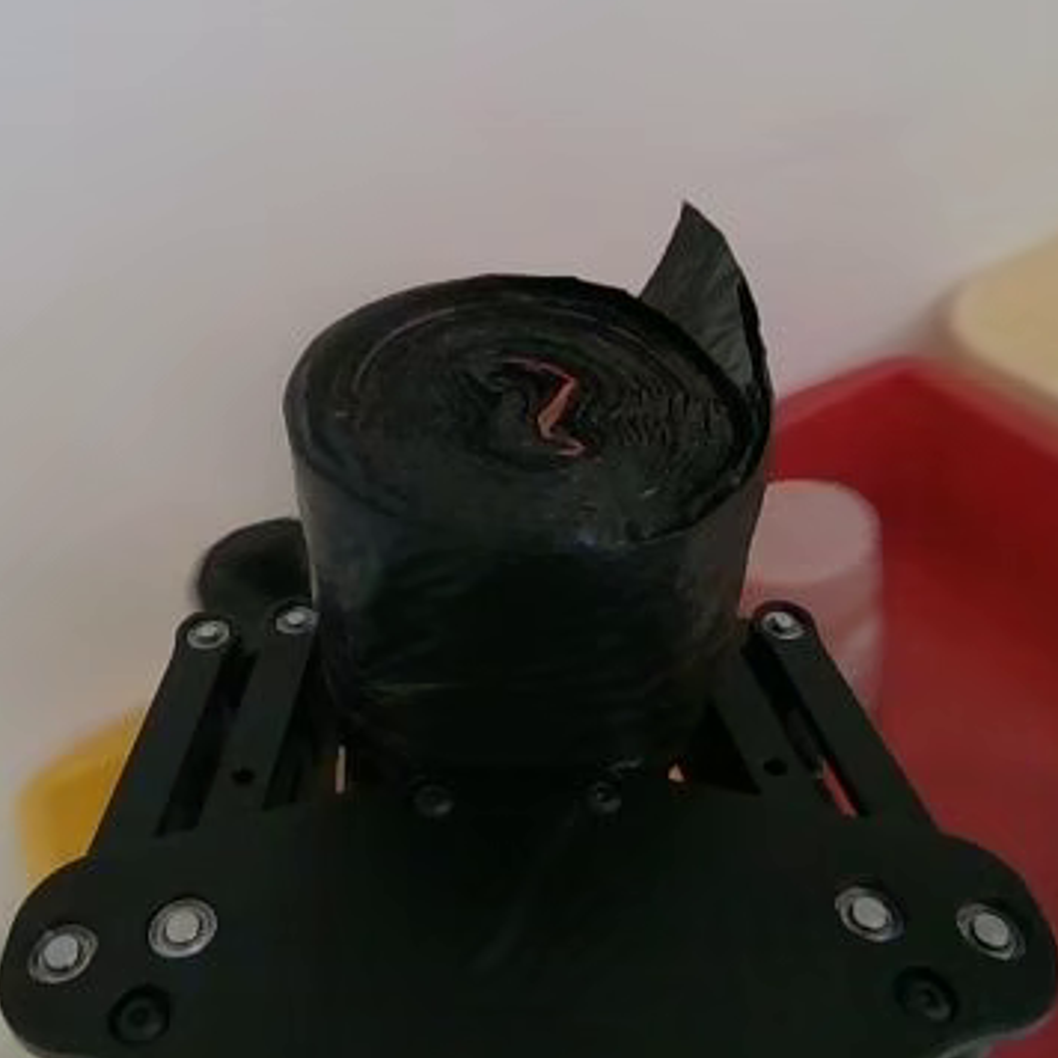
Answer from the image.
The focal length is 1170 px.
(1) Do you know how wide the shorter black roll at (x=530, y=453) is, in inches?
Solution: About 1.9 inches
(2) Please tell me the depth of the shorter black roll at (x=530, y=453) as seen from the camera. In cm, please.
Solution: About 11.9 centimetres
